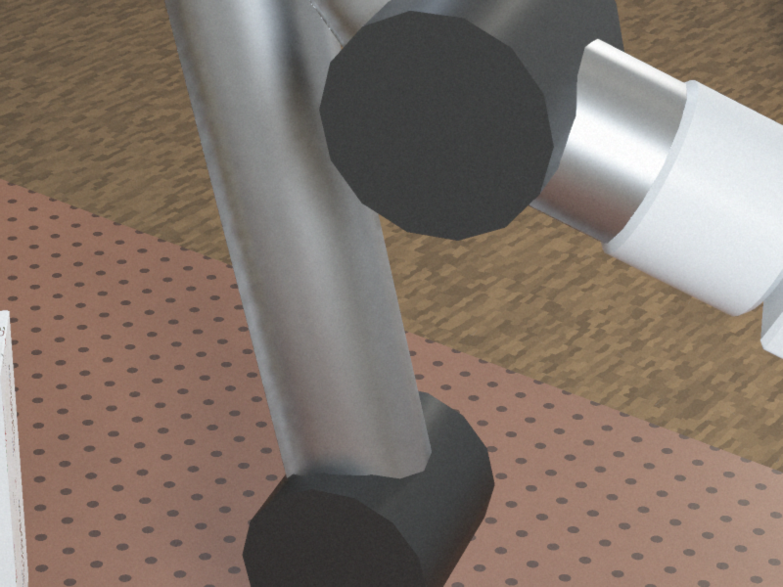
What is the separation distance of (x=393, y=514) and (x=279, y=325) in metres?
0.096

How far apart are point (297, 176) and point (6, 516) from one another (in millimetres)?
313

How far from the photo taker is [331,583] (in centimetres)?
97.9

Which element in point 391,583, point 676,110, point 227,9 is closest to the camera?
point 676,110

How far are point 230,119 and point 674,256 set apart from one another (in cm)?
20.2

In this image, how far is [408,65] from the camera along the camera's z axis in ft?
2.549

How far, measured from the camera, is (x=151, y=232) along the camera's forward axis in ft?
9.839

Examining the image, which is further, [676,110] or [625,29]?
[625,29]

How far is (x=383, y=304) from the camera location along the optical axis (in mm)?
954

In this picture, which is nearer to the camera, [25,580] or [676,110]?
[676,110]

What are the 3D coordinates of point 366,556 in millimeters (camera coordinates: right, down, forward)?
(-11, 114, 965)

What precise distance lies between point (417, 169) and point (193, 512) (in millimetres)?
540

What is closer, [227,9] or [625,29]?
[227,9]

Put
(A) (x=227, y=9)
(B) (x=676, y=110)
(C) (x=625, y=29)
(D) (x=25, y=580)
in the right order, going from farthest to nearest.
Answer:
(C) (x=625, y=29) > (D) (x=25, y=580) > (A) (x=227, y=9) > (B) (x=676, y=110)

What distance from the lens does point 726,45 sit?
362.7 cm

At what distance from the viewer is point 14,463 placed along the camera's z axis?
1158mm

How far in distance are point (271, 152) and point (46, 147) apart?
237.2 cm

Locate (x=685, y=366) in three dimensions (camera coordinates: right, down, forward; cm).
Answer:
(35.8, 8.9, 270.9)

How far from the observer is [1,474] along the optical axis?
1.120 metres

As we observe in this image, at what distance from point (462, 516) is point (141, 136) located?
2.327 metres

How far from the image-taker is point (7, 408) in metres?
1.127

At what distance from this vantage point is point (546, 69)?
773 mm

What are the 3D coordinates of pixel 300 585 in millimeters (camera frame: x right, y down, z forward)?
(-40, 129, 986)
